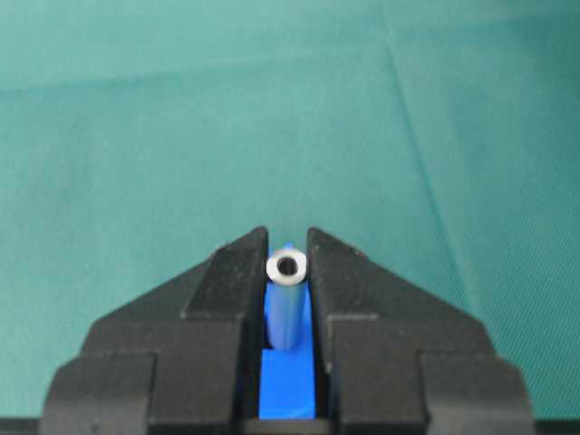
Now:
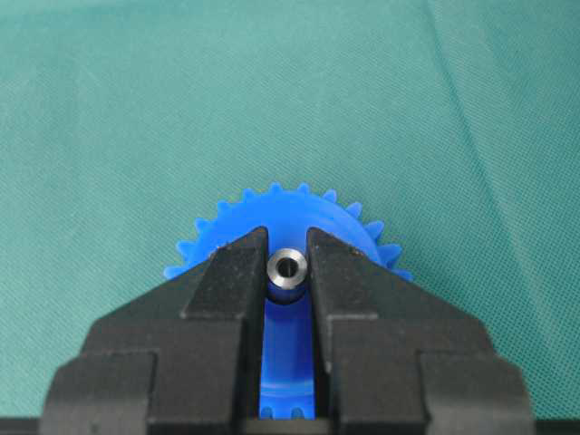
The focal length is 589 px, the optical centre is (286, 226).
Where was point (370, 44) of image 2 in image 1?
[348, 118]
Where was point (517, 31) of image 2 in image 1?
[475, 108]
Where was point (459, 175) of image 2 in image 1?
[423, 235]
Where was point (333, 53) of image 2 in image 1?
[317, 126]
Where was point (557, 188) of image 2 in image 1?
[507, 248]
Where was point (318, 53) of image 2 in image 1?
[304, 126]
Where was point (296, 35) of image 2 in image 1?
[285, 109]
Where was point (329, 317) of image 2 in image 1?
on the gripper
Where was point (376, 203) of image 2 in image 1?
hidden
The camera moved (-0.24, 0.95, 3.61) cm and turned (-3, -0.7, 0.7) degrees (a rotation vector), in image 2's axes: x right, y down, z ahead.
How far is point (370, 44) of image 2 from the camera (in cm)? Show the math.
Same point in image 1: (348, 118)
Lens distortion: small
Without the rotation = (348, 118) rotated by (3, 0.7, -0.7) degrees = (354, 85)
Shift in y = 85 - 44 = 41 px
Pixels from centre = 85 - 226 = -141 px
Depth = (focal length * move down - pixels from centre * move ahead) / shift = (589 * 0.95 - (-141) * 3.61) / 41 = (559.55 - (-509.01)) / 41 = 1068.56 / 41 = 26.1 cm
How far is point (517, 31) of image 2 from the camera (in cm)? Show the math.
Same point in image 1: (475, 108)
Lens distortion: small
Without the rotation = (475, 108) rotated by (3, 0.7, -0.7) degrees = (484, 73)
Shift in y = 73 - 31 = 42 px
Pixels from centre = 73 - 226 = -153 px
Depth = (focal length * move down - pixels from centre * move ahead) / shift = (589 * 0.95 - (-153) * 3.61) / 42 = (559.55 - (-552.33)) / 42 = 1111.88 / 42 = 26.5 cm
